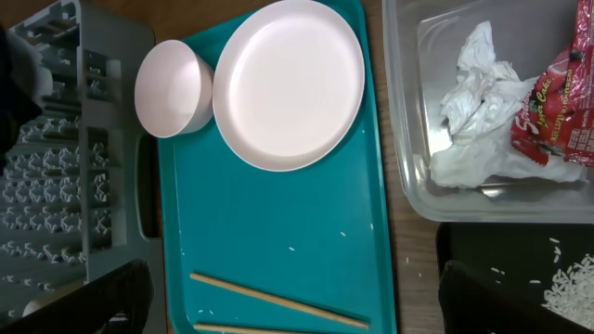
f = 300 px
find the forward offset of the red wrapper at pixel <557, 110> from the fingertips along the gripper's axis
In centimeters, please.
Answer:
Around 13.4 cm forward.
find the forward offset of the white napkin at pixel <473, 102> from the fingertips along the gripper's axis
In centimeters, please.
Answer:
Around 13.8 cm forward.
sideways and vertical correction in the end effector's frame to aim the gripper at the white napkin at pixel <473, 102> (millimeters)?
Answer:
Shift 125 mm right and 24 mm up.
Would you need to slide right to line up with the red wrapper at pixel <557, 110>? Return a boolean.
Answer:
True
